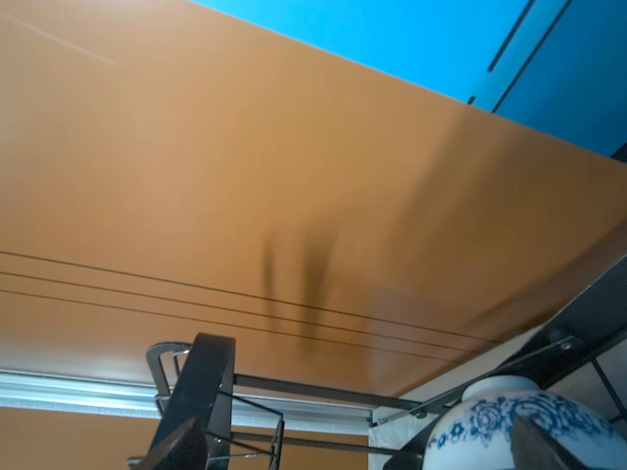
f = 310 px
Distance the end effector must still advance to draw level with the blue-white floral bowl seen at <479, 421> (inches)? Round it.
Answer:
2
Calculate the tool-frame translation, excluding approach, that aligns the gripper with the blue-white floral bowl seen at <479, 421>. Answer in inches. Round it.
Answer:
right by 3, down by 3
